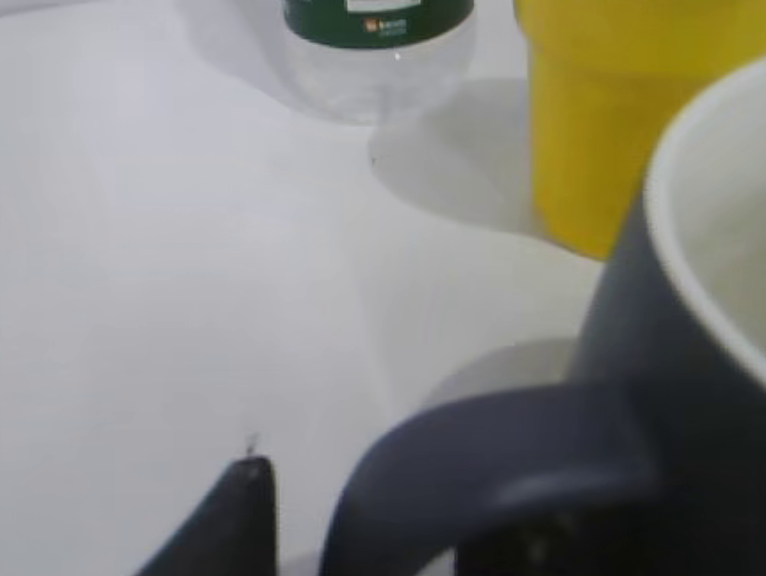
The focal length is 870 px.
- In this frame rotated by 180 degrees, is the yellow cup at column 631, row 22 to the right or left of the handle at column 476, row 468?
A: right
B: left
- B: left
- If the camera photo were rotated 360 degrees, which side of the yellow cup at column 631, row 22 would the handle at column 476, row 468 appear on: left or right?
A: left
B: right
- A: left
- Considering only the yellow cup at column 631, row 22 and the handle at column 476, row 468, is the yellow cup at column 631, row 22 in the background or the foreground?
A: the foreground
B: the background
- B: the background
